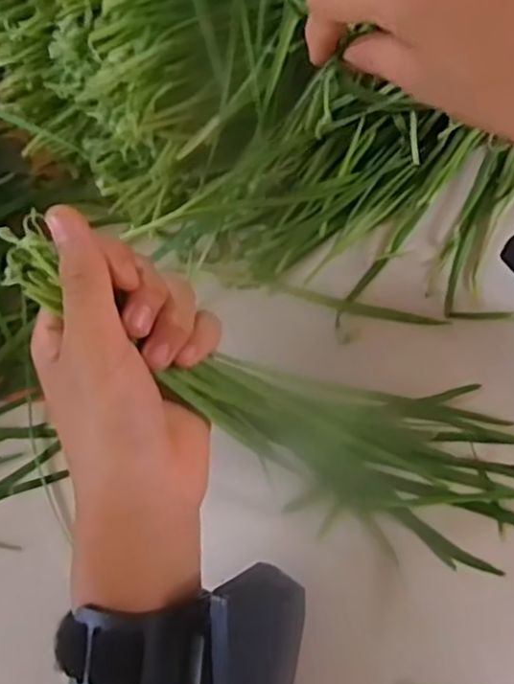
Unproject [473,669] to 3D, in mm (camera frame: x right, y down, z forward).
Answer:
(105, 158, 307)

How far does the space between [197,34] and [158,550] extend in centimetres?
23.8

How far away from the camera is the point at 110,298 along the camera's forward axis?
0.280 m

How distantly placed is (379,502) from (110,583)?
0.440 ft

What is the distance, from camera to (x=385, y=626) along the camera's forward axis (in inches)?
12.56

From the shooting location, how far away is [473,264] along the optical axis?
36.5 centimetres

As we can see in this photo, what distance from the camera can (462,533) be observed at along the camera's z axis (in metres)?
0.325

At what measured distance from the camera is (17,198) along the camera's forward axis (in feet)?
1.308

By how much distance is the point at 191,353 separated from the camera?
29.8cm

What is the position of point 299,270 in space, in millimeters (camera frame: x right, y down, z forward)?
(25, -36, 373)

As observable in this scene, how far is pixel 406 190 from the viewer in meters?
0.377

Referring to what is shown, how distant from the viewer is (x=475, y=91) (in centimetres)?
27.1

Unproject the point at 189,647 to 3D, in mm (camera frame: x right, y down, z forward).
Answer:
(-26, 123, 268)

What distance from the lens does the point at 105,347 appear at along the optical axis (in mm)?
271
